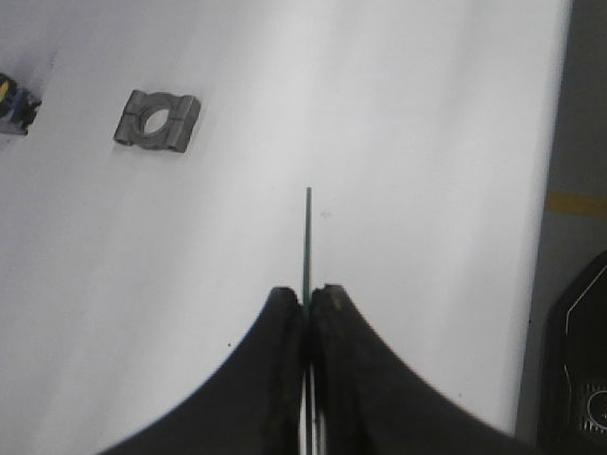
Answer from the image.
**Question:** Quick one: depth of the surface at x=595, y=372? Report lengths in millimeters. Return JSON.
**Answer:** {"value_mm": 790}

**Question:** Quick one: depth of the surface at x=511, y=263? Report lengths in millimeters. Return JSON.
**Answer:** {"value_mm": 262}

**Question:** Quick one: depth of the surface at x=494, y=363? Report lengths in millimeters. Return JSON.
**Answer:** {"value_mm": 250}

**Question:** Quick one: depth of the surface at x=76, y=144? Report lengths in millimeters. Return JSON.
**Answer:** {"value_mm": 374}

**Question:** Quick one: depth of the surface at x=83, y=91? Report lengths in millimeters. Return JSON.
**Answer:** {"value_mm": 390}

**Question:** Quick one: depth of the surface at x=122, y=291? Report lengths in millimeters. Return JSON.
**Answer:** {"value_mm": 323}

